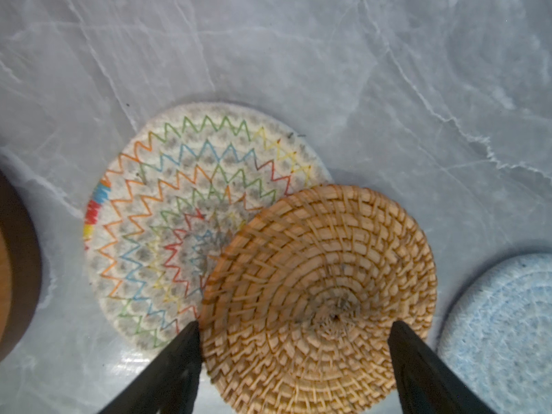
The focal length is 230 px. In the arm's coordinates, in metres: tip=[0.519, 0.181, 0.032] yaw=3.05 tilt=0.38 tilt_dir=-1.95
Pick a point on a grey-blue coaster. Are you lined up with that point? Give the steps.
Grey-blue coaster: at (526, 344)
Spot straight below the gripper: (297, 327)
Offset right in the image: about 0.122 m
Offset up in the image: about -0.023 m
Image right, in the arm's axes = (cos(yaw), sin(yaw)) = (cos(3.05), sin(3.05)) = (-0.996, 0.091)
Image up, in the arm's axes = (-sin(yaw), cos(yaw)) = (-0.091, -0.996)
Move = offset right * image right + offset up * image up = 0.122 * (-0.996, 0.091) + (-0.023) * (-0.091, -0.996) = (-0.119, 0.034) m
Goal = tip + move = (0.519, 0.181) + (-0.119, 0.034) = (0.400, 0.215) m
Distance to move = sqrt((-0.119)^2 + 0.034^2) = 0.124 m
Lined up (within 0.02 m)? 0.124 >= 0.02, so no
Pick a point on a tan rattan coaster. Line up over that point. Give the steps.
Tan rattan coaster: at (325, 270)
Spot straight below the gripper: (297, 327)
Offset right in the image: about 0.012 m
Offset up in the image: about 0.022 m
Image right, in the arm's axes = (cos(yaw), sin(yaw)) = (cos(3.05), sin(3.05)) = (-0.996, 0.091)
Image up, in the arm's axes = (-sin(yaw), cos(yaw)) = (-0.091, -0.996)
Move = offset right * image right + offset up * image up = 0.012 * (-0.996, 0.091) + 0.022 * (-0.091, -0.996) = (-0.014, -0.021) m
Goal = tip + move = (0.519, 0.181) + (-0.014, -0.021) = (0.505, 0.160) m
Distance to move = sqrt((-0.014)^2 + (-0.021)^2) = 0.025 m
Lined up to begin with (within 0.02 m)? 0.025 >= 0.02, so no
